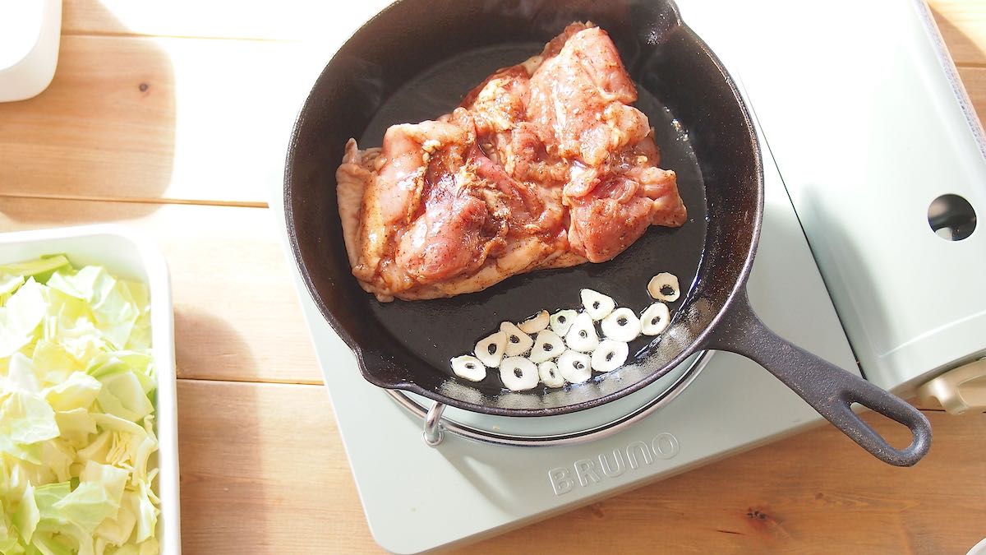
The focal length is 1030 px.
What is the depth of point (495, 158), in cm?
50.1
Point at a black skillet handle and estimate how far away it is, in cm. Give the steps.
Location: (823, 384)
Endpoints: (723, 319), (926, 453)
Size in pixels = sqrt((926 - 723)^2 + (453 - 319)^2) = 243 px
True size: about 9.7 cm
Depth = focal length * true size / size in pixels = 1030 * 9.7 / 243 = 41.1 cm
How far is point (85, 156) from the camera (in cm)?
54.9
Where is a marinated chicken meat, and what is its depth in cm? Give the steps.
Location: (508, 180)
Endpoints: (348, 245), (647, 121)
Size in pixels = sqrt((647 - 348)^2 + (245 - 121)^2) = 324 px
True size: about 15.4 cm
Depth = focal length * true size / size in pixels = 1030 * 15.4 / 324 = 49.0 cm
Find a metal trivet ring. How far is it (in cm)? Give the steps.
Location: (546, 440)
Endpoints: (422, 433), (700, 372)
Size in pixels = sqrt((700 - 422)^2 + (433 - 372)^2) = 285 px
True size: about 13.0 cm
Depth = focal length * true size / size in pixels = 1030 * 13.0 / 285 = 47.0 cm
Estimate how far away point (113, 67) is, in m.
0.56
